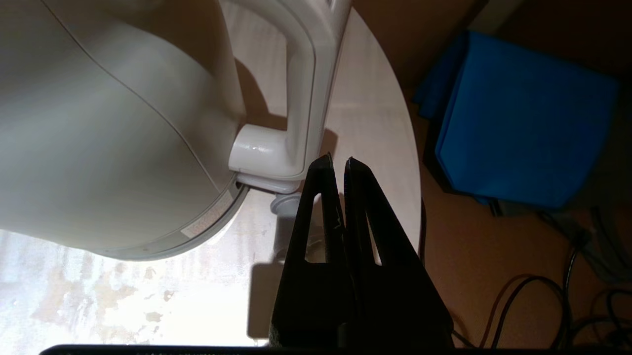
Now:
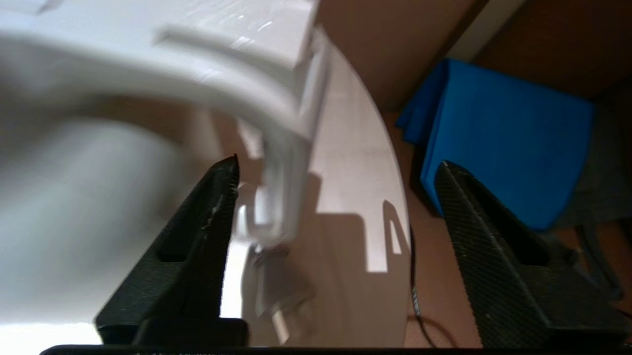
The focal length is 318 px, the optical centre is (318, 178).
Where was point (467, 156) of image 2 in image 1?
[483, 131]
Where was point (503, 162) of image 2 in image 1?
[519, 139]
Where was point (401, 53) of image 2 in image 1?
[420, 25]
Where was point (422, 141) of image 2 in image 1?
[438, 116]
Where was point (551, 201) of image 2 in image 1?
[567, 180]
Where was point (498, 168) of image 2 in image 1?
[514, 145]
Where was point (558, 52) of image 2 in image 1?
[586, 24]
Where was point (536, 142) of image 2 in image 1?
[556, 119]
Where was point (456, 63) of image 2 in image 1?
[477, 35]
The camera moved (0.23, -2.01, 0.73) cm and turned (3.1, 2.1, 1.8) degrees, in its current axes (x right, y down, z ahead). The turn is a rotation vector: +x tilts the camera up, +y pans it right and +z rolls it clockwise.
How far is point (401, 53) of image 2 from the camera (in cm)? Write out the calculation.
Match in image 1: (420, 25)
Lens distortion: small
Corrected for the turn = (420, 25) rotated by (-3.1, -2.1, -1.8) degrees = (401, 44)
Shift in y = 44 − 53 = -9 px, too small to triangulate
Depth by eye ≈ 56.8 cm
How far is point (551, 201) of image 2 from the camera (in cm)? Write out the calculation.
Match in image 1: (567, 180)
Lens distortion: small
Corrected for the turn = (567, 180) rotated by (-3.1, -2.1, -1.8) degrees = (549, 189)
Shift in y = 189 − 201 = -12 px
Pixels from centre = 189 − 178 = 11 px
Depth = (focal length × move down − pixels from centre × move ahead) / shift = (318 × (-2.01) − 11 × 0.73) / (-12) = (-639.18 − 8.03) / (-12) = -647.21 / (-12) = 53.9 cm
